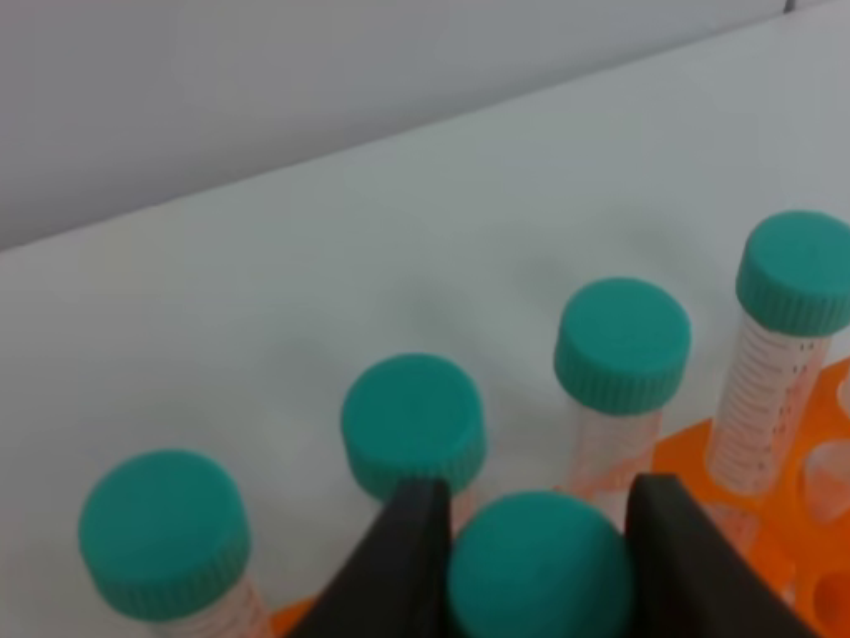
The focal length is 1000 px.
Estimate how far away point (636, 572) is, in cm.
11.0
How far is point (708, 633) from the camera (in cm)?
8.6
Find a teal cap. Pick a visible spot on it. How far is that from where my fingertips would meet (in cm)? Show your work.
Where the fingertips would meet: pixel (539, 550), depth ≈ 12.4 cm
Teal cap: pixel (165, 540), depth ≈ 13.3 cm
Ahead = object depth − fingertip depth = 13.3 − 12.4 = 0.9 cm
Right of the fingertips ≈ -4.9 cm
Down from the fingertips ≈ 0.1 cm
Distance = √(ahead² + right² + down²) = √(0.9² + (-4.9)² + 0.1²) = 5.0 cm
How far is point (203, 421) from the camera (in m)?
0.28
